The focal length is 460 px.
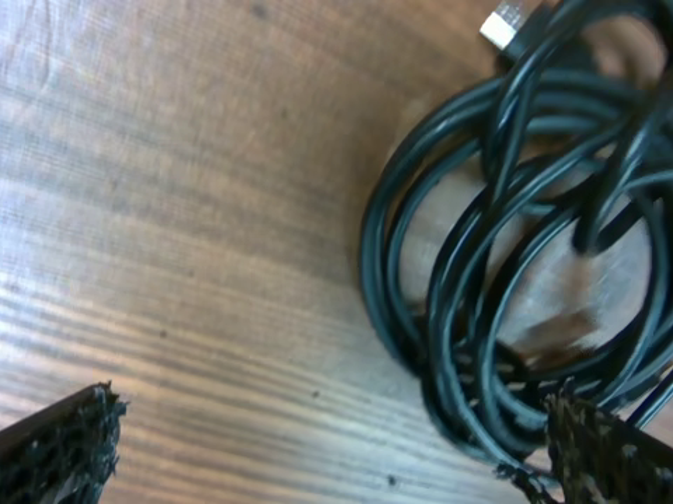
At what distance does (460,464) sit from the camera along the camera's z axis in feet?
0.691

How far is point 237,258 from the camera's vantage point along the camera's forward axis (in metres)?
0.149

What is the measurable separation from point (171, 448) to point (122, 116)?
0.391 feet

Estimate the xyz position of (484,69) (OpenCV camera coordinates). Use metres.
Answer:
(0.048, -0.059, 0.146)

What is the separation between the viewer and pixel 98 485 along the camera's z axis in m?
0.089

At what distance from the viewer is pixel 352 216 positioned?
153 mm

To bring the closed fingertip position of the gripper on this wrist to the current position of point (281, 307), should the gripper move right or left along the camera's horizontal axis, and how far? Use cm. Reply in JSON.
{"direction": "left", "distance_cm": 1.9}

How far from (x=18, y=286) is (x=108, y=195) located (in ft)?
0.129

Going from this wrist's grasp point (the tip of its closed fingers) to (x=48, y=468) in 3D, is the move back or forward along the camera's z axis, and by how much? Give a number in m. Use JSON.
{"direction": "back", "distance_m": 0.020}

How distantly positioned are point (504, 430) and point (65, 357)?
0.144 metres

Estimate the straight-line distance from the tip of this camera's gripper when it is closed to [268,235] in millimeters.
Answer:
70

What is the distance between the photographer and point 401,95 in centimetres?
14.3

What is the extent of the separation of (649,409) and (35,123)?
0.232 m

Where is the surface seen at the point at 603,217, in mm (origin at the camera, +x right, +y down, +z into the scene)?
(66, -9, 112)

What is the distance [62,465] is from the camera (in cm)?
7.9

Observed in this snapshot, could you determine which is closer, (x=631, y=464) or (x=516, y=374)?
(x=631, y=464)

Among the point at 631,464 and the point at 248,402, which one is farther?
the point at 248,402

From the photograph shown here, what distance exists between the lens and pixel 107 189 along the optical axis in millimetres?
132

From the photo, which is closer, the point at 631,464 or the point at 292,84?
the point at 631,464

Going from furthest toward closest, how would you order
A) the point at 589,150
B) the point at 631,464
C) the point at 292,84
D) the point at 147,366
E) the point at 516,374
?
the point at 516,374, the point at 147,366, the point at 292,84, the point at 589,150, the point at 631,464

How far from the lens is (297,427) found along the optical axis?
7.07 inches

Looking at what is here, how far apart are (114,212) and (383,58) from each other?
0.304 feet

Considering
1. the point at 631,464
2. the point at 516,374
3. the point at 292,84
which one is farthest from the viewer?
the point at 516,374

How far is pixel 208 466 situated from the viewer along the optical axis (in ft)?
0.578

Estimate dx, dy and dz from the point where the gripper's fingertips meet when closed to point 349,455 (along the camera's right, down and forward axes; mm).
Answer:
(6, 52, 97)

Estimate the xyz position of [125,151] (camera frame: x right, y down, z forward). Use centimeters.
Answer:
(-6.0, -2.9, 12.9)

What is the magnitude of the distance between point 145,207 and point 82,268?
2.7 centimetres
